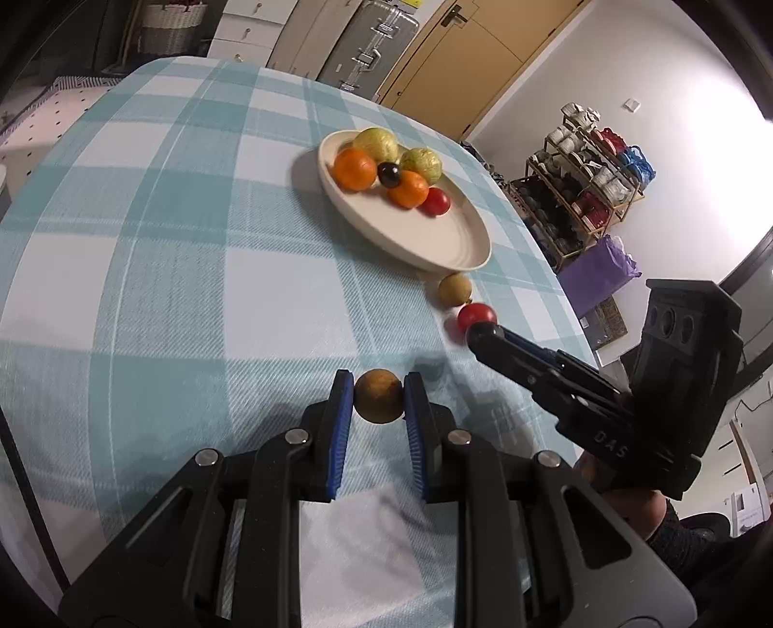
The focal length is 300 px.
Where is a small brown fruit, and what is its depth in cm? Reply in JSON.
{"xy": [379, 395], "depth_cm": 11.7}
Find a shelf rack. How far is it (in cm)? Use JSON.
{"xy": [580, 193], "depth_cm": 132.0}
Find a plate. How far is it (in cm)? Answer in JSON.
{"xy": [435, 242], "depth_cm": 27.7}
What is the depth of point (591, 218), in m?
1.26
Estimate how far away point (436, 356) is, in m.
0.20
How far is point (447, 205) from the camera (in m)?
0.29
